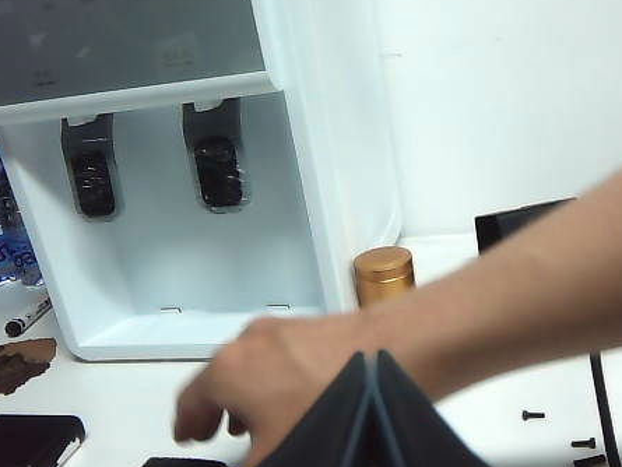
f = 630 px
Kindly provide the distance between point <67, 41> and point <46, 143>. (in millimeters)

104 millimeters

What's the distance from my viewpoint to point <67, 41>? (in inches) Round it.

17 inches

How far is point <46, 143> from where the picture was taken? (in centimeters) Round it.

50 centimeters

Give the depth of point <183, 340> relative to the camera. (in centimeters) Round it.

53 centimeters

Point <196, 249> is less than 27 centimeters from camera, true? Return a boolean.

false

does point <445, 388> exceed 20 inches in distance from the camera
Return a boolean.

false

